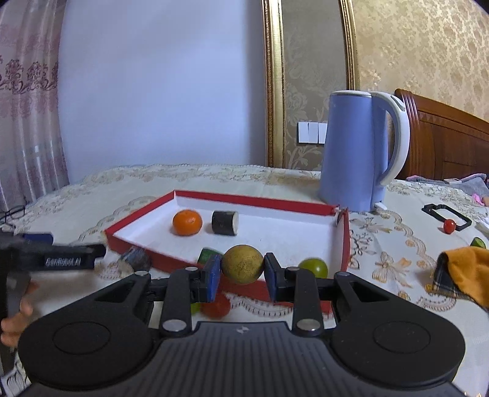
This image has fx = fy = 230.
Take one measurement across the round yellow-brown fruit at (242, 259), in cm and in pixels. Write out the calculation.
Physical size ≈ 2.5 cm
Edge pixels: (242, 244), (242, 284)
Size in the image = 284 − 244 = 40 px
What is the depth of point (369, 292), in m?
0.072
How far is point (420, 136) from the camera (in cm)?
79.8
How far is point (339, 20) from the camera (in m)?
0.702
